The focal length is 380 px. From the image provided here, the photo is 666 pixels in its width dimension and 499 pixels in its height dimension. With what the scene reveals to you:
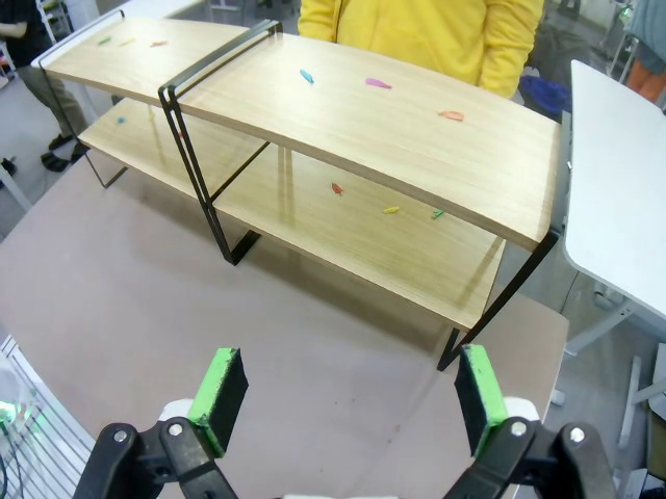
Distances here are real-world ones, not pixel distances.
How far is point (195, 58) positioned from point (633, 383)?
2.105m

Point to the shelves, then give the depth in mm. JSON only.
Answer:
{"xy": [416, 135], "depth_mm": 338}

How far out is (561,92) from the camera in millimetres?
1780

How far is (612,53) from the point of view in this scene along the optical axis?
8.652ft

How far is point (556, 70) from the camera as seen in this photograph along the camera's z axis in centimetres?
186.8

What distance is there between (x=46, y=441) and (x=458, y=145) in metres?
0.932

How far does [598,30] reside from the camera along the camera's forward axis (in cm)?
303.6

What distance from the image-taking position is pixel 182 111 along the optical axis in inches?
14.75

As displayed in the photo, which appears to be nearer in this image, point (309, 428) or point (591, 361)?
point (309, 428)

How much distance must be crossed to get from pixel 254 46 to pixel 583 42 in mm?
2417

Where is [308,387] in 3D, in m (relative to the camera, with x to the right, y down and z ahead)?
(-0.038, 0.197, 0.543)

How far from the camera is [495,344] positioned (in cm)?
58.2

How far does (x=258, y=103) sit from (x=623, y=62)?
383.9 centimetres

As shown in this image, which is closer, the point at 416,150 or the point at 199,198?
the point at 416,150

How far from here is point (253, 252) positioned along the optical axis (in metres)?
0.673

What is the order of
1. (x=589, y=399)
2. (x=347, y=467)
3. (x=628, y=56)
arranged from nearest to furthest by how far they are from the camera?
1. (x=347, y=467)
2. (x=589, y=399)
3. (x=628, y=56)

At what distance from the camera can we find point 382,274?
463 mm

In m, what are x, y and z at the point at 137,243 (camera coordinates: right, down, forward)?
(-0.390, -0.026, 0.678)
